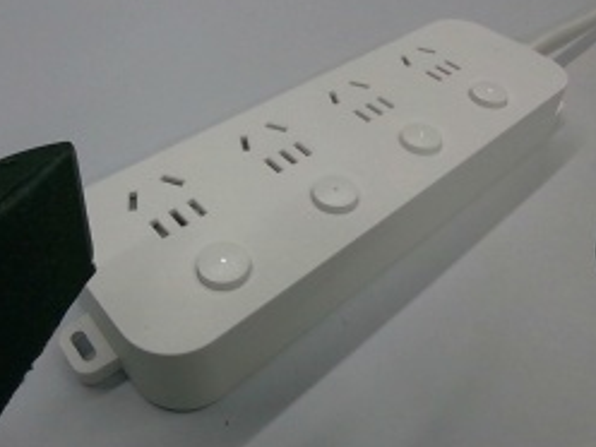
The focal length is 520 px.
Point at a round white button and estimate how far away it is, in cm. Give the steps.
Pixel: (224, 260)
Endpoints: (195, 266), (251, 266)
Span in pixels = 251 − 195 = 56 px
Real span ≈ 1.5 cm
Distance = focal length × real span ÷ span in pixels = 520 × 1.5 ÷ 56 = 13.9 cm
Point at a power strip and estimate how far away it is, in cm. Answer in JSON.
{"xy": [253, 224], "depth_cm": 15.2}
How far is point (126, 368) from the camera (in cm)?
14.2
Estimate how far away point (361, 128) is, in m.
0.186
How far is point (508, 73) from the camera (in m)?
0.219
